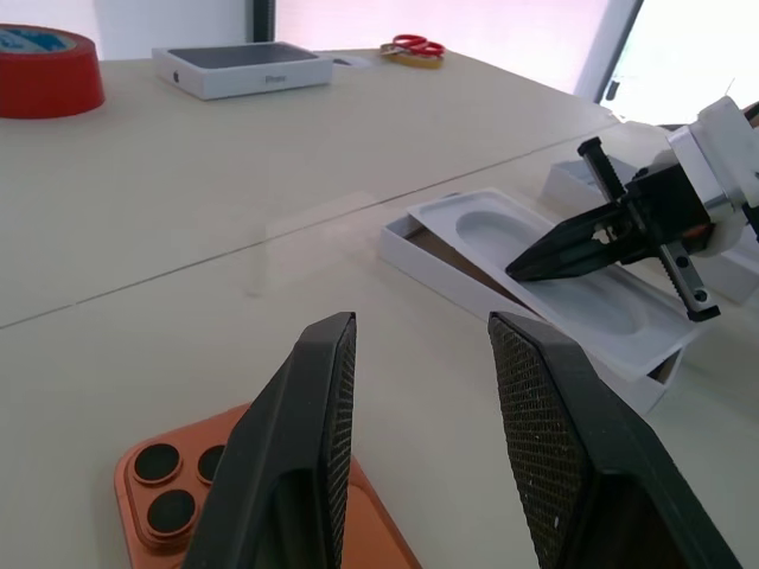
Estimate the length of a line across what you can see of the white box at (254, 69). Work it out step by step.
Physical size ≈ 20.2 cm
Edges: (159, 75), (332, 65)
Size in the image = √((332 − 159)² + (75 − 65)²) = 173 px
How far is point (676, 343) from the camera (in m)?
0.251
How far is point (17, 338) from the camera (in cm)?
20.7
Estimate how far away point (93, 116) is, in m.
0.416
